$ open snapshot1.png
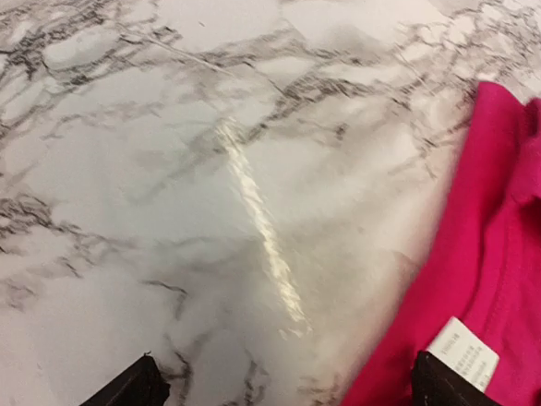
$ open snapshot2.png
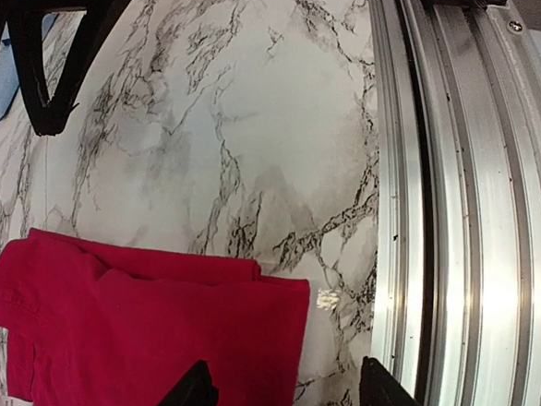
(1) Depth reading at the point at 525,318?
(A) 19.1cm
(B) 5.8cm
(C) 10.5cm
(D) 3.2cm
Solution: (C)
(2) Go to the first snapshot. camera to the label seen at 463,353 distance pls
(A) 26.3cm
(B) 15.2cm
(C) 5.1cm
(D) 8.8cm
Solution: (D)
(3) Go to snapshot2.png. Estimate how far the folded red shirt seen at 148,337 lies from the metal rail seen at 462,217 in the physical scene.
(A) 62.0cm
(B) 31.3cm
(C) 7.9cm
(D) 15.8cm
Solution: (D)
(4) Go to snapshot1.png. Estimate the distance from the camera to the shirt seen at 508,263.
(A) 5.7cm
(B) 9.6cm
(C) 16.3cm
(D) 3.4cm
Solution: (B)
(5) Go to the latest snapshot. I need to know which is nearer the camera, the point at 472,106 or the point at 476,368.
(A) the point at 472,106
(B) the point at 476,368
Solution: (B)
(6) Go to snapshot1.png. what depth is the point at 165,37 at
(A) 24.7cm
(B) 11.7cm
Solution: (B)
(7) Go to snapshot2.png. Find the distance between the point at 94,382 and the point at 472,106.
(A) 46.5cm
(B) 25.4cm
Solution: (B)
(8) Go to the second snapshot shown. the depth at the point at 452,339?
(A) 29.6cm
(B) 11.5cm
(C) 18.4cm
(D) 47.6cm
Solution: (B)
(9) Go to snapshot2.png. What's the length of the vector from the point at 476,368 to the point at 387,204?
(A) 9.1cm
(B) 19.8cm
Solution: (A)
